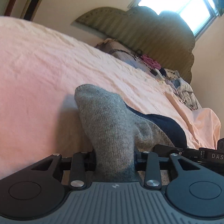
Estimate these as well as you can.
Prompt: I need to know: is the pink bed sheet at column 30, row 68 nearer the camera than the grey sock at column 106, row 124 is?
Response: No.

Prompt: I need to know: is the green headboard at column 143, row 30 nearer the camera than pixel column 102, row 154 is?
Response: No.

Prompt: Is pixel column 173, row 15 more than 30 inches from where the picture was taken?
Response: Yes.

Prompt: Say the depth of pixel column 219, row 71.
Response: About 1.534 metres.

